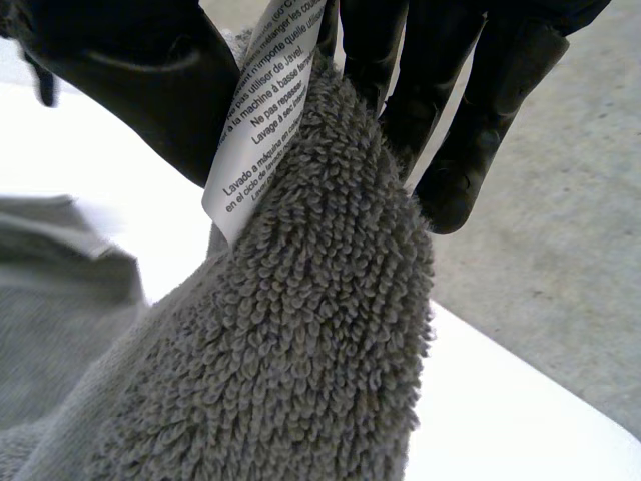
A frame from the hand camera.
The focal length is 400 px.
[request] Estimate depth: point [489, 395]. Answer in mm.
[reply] 508 mm.
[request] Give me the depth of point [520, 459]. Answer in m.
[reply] 0.418 m.
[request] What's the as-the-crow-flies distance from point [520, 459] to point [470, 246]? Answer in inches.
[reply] 12.9 in.
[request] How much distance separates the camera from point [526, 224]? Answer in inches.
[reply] 24.0 in.
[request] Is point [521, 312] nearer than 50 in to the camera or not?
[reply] Yes.
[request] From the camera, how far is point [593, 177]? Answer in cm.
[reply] 55.8 cm.
